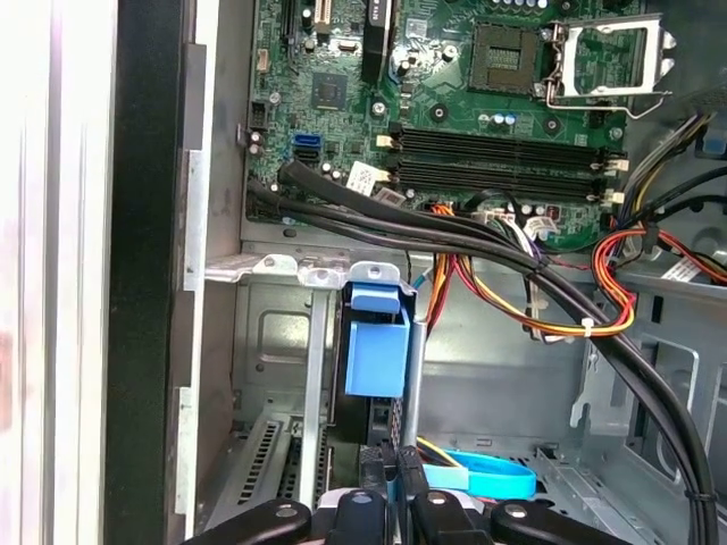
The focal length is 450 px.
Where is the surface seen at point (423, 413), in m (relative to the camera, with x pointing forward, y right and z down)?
(0.326, 0.043, 0.099)

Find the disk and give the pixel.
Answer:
(375, 346)

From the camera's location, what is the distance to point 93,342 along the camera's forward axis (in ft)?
0.450

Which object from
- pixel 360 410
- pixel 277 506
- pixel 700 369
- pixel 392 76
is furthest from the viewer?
pixel 392 76

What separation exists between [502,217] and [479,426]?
15.5cm

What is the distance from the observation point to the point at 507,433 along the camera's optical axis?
33.0 centimetres

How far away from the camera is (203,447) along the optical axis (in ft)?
0.734

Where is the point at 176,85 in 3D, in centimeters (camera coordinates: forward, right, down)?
(13.1, -5.5, -5.6)

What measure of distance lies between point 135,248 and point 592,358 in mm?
250

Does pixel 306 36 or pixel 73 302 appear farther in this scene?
pixel 306 36

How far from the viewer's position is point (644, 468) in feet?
0.838

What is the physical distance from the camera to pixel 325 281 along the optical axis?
0.511ft

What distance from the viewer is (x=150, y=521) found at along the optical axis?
0.144m

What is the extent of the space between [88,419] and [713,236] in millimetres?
385

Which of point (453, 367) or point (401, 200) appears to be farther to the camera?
point (453, 367)

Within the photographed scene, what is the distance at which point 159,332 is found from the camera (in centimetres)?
13.8

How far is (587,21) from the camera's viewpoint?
0.278 metres
